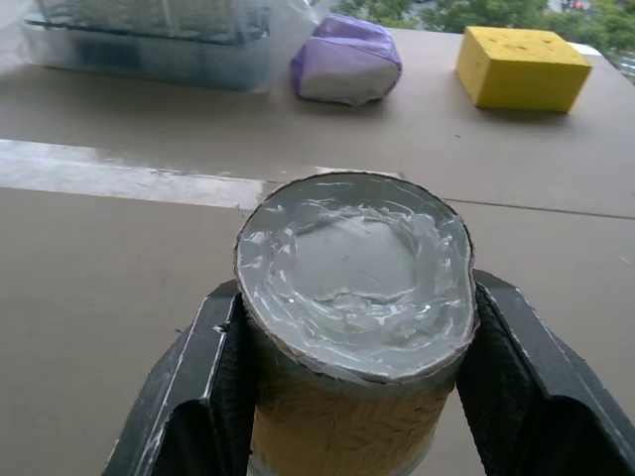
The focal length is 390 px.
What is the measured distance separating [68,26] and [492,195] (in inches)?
15.43

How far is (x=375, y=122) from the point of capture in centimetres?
35.2

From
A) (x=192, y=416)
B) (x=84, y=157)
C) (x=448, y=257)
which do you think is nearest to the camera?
(x=192, y=416)

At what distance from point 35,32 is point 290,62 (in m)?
0.237

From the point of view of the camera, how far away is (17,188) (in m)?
0.261

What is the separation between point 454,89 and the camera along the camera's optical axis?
40.7 centimetres

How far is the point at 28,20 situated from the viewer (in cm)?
35.0

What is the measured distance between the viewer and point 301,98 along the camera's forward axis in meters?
0.370

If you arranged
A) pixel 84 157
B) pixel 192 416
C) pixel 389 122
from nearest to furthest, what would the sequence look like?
1. pixel 192 416
2. pixel 84 157
3. pixel 389 122

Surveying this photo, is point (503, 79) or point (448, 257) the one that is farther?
point (503, 79)

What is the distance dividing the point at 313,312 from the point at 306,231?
2.1 centimetres

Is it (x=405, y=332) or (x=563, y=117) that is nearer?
(x=405, y=332)

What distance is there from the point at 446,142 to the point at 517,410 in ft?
0.987

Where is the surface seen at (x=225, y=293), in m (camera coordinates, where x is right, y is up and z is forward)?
(-0.019, -0.011, 0.083)

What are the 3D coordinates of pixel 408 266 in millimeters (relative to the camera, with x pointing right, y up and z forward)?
(20, -6, 83)

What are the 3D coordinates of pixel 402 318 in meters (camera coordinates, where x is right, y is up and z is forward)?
(0.017, -0.015, 0.074)

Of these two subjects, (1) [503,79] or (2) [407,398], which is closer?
(2) [407,398]

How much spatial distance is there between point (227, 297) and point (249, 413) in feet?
0.077

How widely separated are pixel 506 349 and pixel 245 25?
34.8 centimetres

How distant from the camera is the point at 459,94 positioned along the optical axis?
400 millimetres

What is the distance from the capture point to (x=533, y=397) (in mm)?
60

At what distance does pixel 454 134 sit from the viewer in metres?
0.342

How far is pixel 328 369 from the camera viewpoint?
0.214 feet
